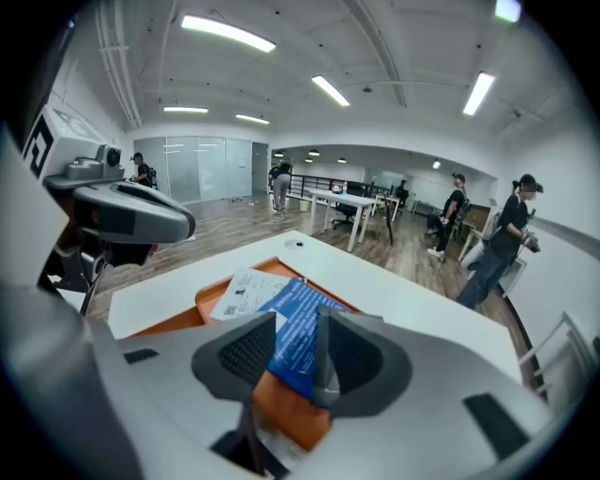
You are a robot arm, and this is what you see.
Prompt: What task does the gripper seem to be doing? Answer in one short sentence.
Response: It seems to be picking up or handling a blue packet at an orange tray.

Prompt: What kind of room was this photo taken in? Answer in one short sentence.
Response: It is a large, bright indoor workspace with white walls, a wood-look floor and ceiling strip lights.

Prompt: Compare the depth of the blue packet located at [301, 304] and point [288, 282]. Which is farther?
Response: Looks like point [288, 282].

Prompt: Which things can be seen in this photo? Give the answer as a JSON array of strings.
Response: ["gripper jaws", "blue packet", "white item with printed text", "orange tray", "white tables", "robot arm", "people", "ceiling lights", "glass partition"]

